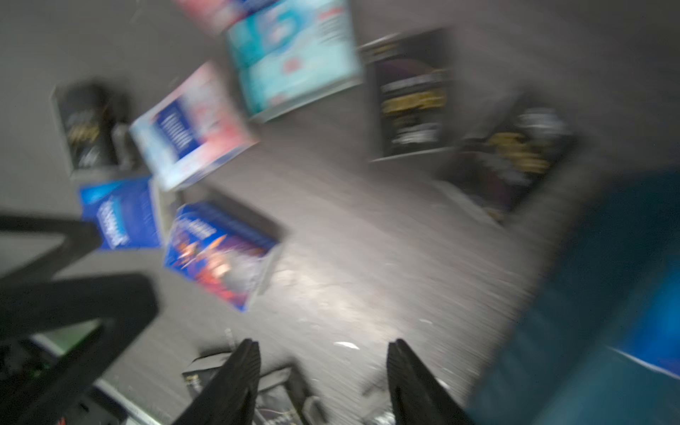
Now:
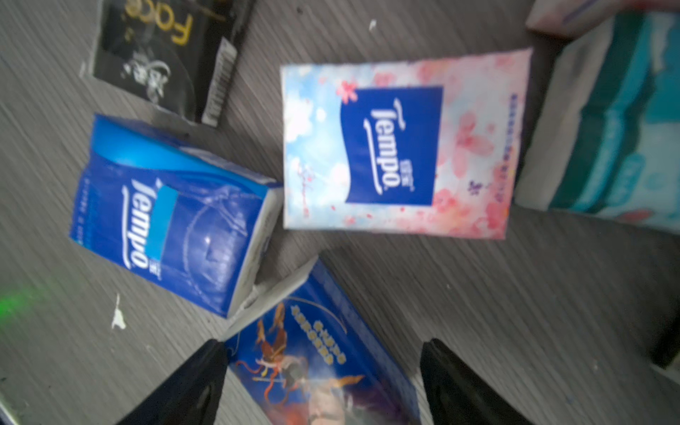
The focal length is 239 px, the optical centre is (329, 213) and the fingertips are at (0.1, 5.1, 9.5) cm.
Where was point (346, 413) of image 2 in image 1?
[227, 257]
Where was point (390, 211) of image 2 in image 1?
[191, 156]
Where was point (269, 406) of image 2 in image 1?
[196, 276]
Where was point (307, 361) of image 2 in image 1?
[200, 241]
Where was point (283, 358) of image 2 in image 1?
[190, 246]
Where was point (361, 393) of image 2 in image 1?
[228, 242]
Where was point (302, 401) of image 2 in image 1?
[207, 263]
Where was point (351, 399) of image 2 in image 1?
[225, 248]
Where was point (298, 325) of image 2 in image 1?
[188, 226]
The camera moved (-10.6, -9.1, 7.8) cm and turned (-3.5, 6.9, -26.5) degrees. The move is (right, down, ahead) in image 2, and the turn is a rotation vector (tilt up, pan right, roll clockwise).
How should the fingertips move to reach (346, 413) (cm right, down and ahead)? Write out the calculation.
In image 1: (227, 257)
Lens distortion: small
Without the rotation = (227, 257) rotated by (3.5, -6.9, 26.5) degrees = (186, 185)
Parallax in y = 185 - 413 = -228 px
Pixels from centre = 185 - 213 = -28 px
Depth = (focal length * move down - pixels from centre * move ahead) / parallax = (239 * (-9.1) - (-28) * 7.8) / (-228) = (-2174.9 - (-218.4)) / (-228) = -1956.5 / (-228) = 8.6 cm
Right of the camera ~ 0.7 cm
Down from the camera ~ 6.7 cm
From the fingertips = (right, down, depth) - fingertips = (0.7, 6.7, 8.6) - (0.1, 5.1, 9.5) = (0.6, 1.6, -0.9) cm
Between the fingers? maybe
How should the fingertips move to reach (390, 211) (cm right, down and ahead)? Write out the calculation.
In image 1: (191, 156)
Lens distortion: small
Without the rotation = (191, 156) rotated by (3.5, -6.9, 26.5) degrees = (195, 67)
Parallax in x = 195 - 390 = -195 px
Pixels from centre = 195 - 329 = -134 px
Depth = (focal length * move right - pixels from centre * move ahead) / parallax = (239 * (-10.6) - (-134) * 7.8) / (-195) = (-2533.4 - (-1045.2)) / (-195) = -1488.2 / (-195) = 7.6 cm
Right of the camera = (x - centre x) * depth / focal length = (390 - 329) * 7.6 / 239 = 1.9 cm
Down from the camera = (y - centre y) * depth / focal length = (211 - 213) * 7.6 / 239 = -0.1 cm
From the fingertips = (right, down, depth) - fingertips = (1.9, -0.1, 7.6) - (0.1, 5.1, 9.5) = (1.8, -5.2, -1.9) cm
Between the fingers? no
